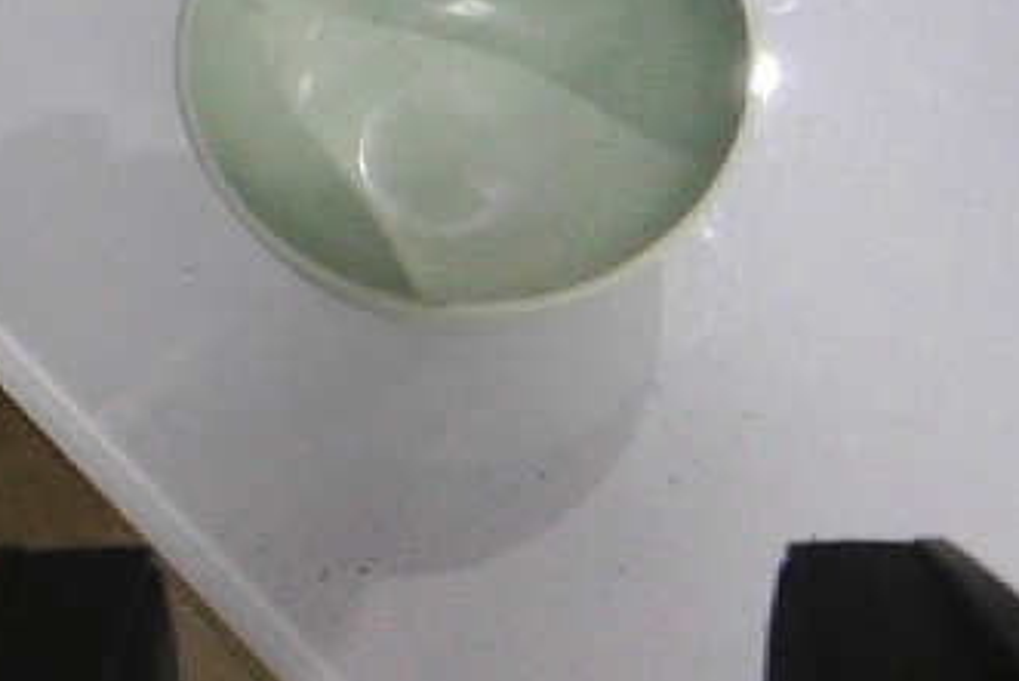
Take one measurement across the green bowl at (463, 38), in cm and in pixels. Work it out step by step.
True size ≈ 12.7 cm
Edge pixels: (180, 64), (749, 64)
Size in pixels = 749 - 180 = 569 px
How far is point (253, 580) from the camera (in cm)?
35.9
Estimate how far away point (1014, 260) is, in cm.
39.4
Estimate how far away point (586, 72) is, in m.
0.388
